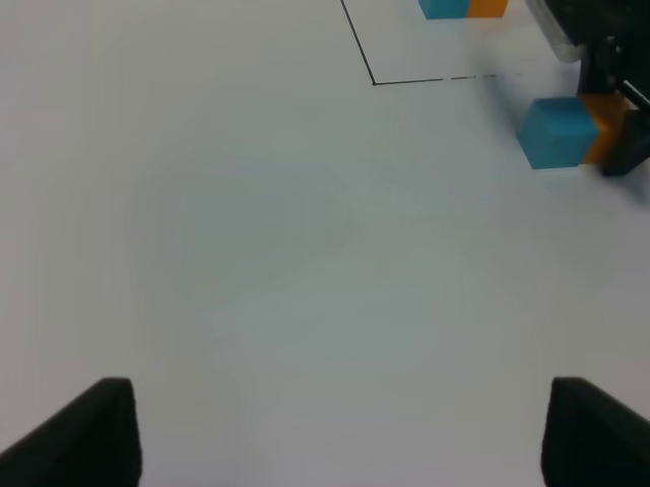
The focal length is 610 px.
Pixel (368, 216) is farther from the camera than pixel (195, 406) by 9.4 cm.
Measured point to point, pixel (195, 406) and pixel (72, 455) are 25.1 cm apart.
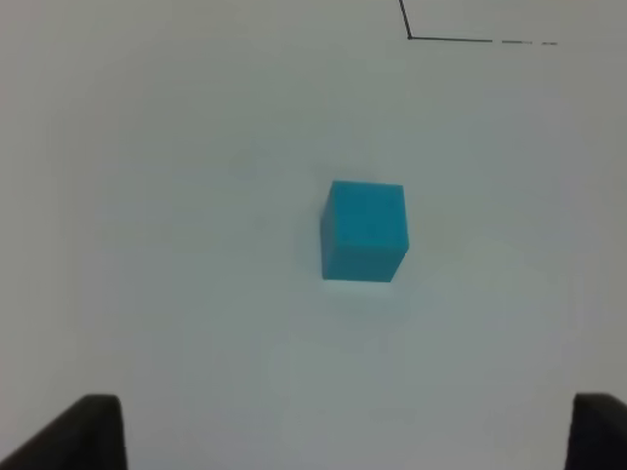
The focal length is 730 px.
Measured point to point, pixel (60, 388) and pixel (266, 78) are 22.7 cm apart.
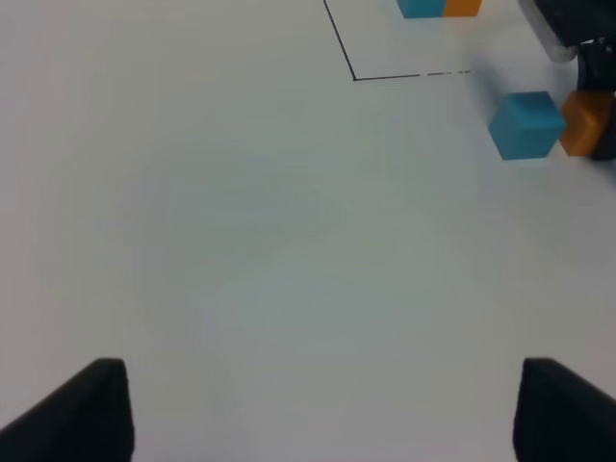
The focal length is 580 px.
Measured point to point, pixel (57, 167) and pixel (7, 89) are 9.9 cm apart.
